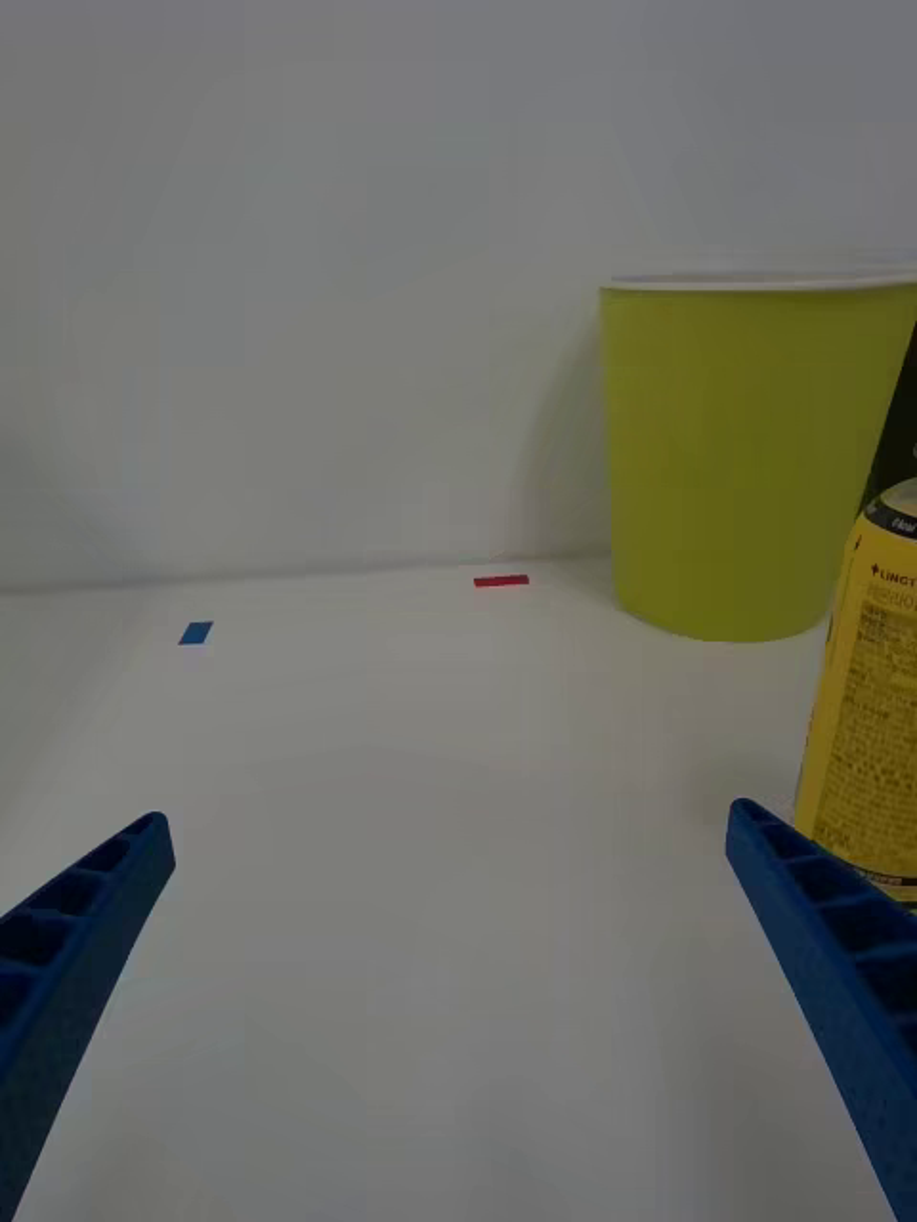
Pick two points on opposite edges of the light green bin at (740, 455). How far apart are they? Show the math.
Real size ≈ 16.2 cm
Edge pixels: (609, 460), (869, 458)
Size in pixels = √((869 - 609)² + (460 - 458)²) = 260 px
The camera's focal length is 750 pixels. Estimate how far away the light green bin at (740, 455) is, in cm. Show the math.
Depth = focal length × real size / size in pixels = 750 × 16.2 / 260 = 46.7 cm
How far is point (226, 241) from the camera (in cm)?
53.4
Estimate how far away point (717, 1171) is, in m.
0.22
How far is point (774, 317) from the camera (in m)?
0.40
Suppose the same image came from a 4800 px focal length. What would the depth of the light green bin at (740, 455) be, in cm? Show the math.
Depth = focal length × real size / size in pixels = 4800 × 16.2 / 260 = 299.1 cm
